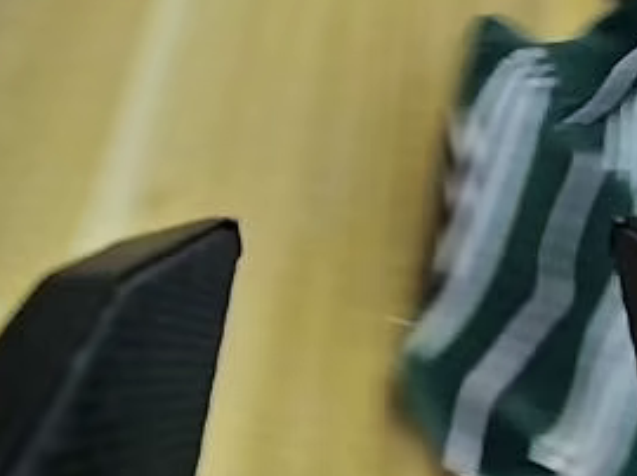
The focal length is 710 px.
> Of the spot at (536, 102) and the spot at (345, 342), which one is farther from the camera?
the spot at (536, 102)
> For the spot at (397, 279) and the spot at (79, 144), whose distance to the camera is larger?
the spot at (397, 279)
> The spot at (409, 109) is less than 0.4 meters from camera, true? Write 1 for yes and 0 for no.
1
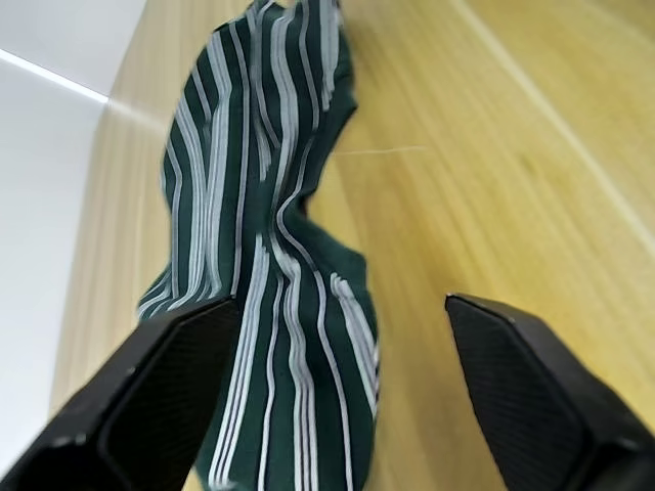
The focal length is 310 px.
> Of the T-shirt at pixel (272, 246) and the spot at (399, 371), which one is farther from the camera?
the T-shirt at pixel (272, 246)
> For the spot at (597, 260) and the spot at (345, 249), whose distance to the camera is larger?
the spot at (345, 249)
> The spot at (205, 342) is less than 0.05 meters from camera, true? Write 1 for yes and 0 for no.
0
